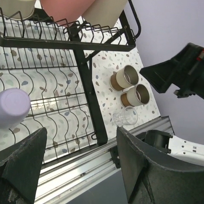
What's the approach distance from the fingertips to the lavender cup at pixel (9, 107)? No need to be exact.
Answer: About 11 cm.
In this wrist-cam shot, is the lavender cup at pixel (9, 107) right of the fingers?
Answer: No.
